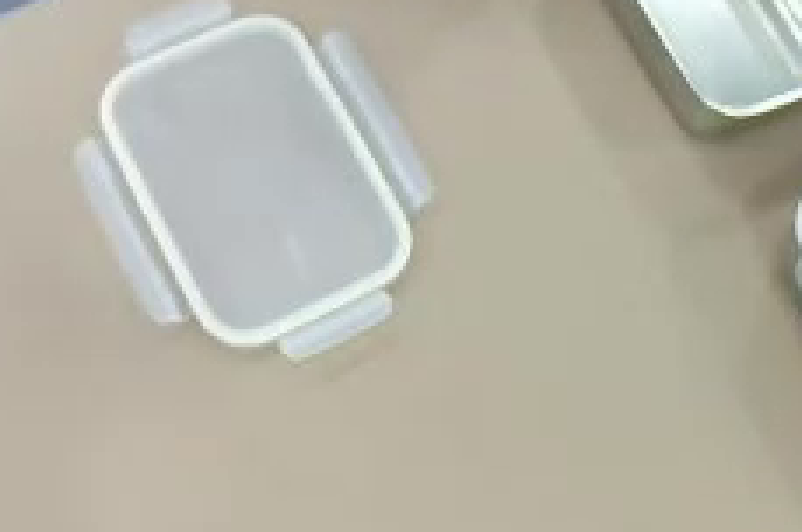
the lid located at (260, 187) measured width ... 0.132m
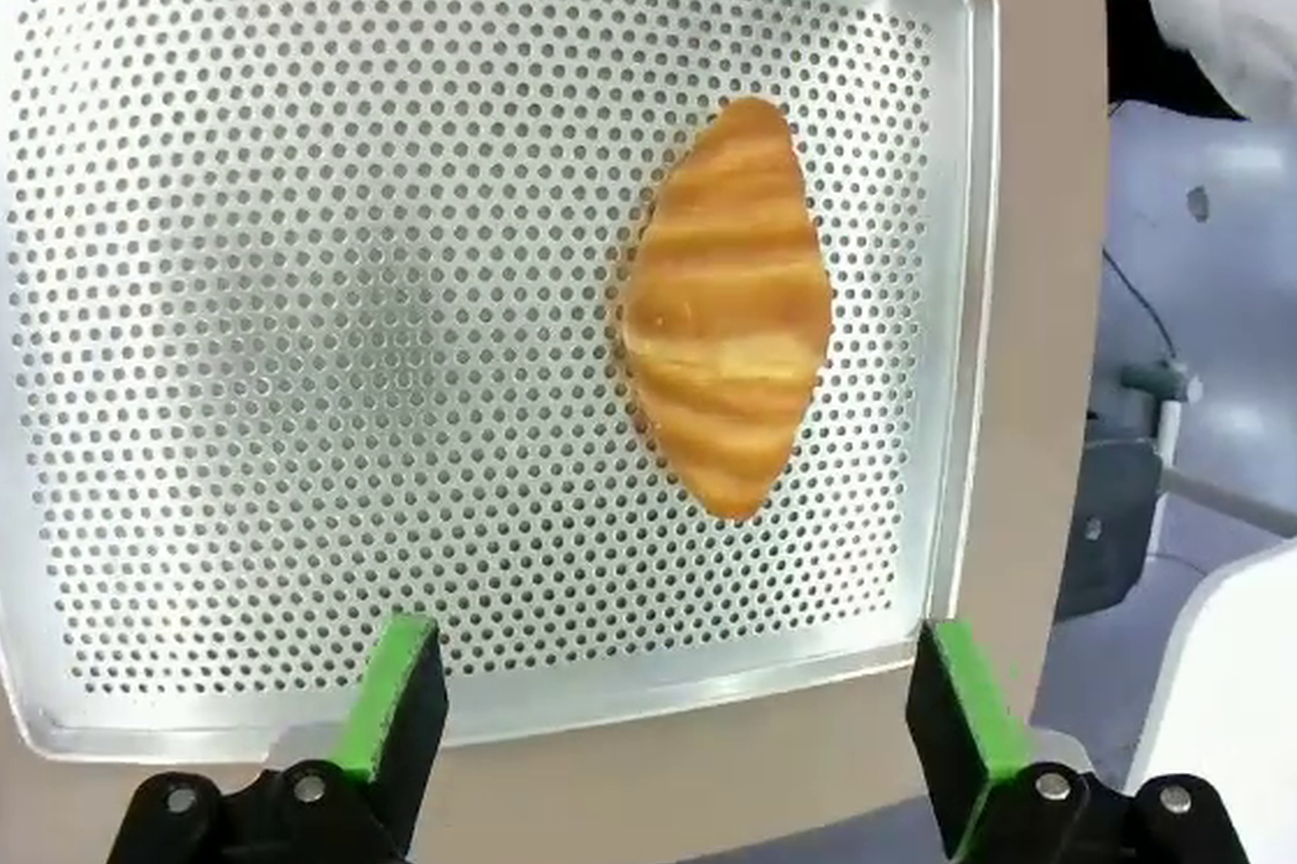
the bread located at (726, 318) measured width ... 0.068m
